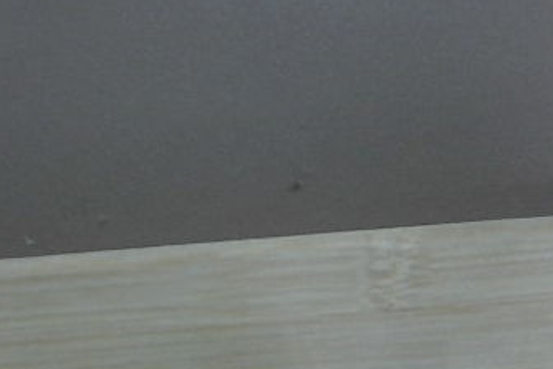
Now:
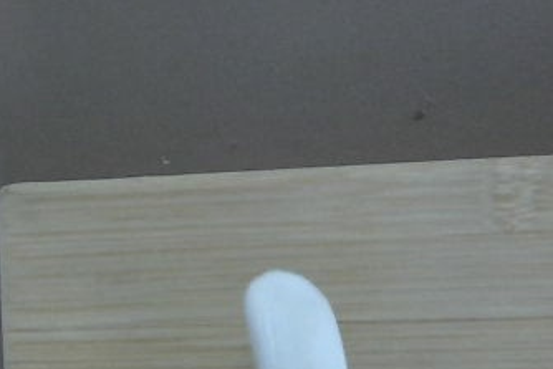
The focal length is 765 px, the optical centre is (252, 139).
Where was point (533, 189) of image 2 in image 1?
[410, 264]
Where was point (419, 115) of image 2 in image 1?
[296, 186]
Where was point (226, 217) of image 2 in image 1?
[89, 303]
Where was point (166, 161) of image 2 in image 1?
[29, 241]
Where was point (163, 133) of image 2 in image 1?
[25, 210]
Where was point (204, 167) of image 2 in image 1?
[70, 247]
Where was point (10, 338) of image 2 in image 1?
out of view
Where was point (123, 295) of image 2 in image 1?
out of view
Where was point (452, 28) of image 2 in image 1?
[328, 96]
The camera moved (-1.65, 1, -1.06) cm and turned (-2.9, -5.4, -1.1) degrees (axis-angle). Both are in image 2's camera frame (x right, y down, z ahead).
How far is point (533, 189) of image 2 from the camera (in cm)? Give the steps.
Same point in image 1: (410, 264)
Lens distortion: small
With the camera's turn undone = (410, 264) rotated by (2.9, 5.4, 1.1) degrees = (483, 231)
Shift in x = 483 - 533 = -50 px
Pixels from centre = 483 - 252 = 231 px
Depth = (focal length × move right - pixels from centre × move ahead) / shift = (765 × (-1.65) - 231 × (-1.06)) / (-50) = (-1262.25 - (-244.86)) / (-50) = -1017.39 / (-50) = 20.3 cm
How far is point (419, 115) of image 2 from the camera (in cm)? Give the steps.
Same point in image 1: (296, 186)
Lens distortion: small
With the camera's turn undone = (296, 186) rotated by (2.9, 5.4, 1.1) degrees = (368, 149)
Shift in x = 368 - 419 = -51 px
Pixels from centre = 368 - 252 = 116 px
Depth = (focal length × move right - pixels from centre × move ahead) / shift = (765 × (-1.65) - 116 × (-1.06)) / (-51) = (-1262.25 - (-122.96)) / (-51) = -1139.29 / (-51) = 22.3 cm
